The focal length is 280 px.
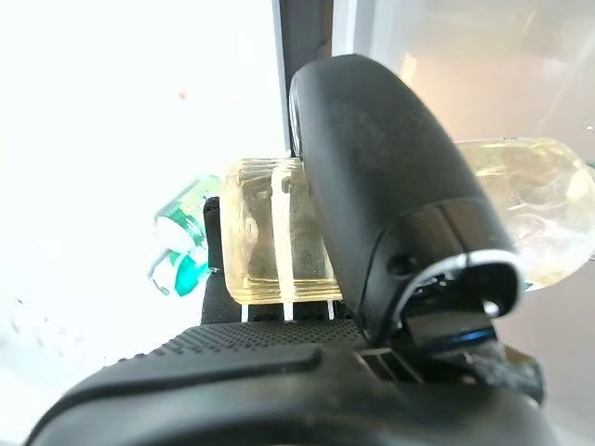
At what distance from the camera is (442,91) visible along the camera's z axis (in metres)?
0.249

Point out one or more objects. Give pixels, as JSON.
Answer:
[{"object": "bottle", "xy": [280, 243]}]

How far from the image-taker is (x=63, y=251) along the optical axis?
0.293 metres
